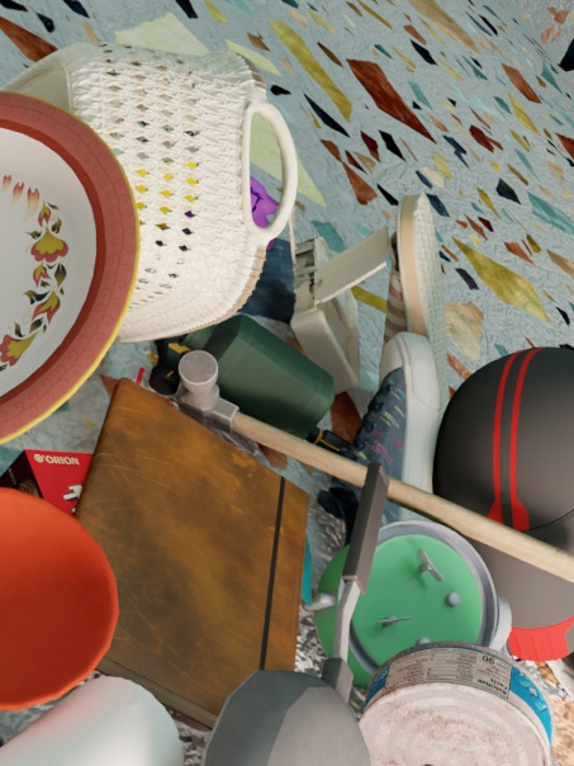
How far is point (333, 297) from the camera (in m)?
1.020
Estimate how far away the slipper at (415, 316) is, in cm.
107.8
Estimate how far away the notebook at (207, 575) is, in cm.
74.4
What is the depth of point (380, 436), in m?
0.968
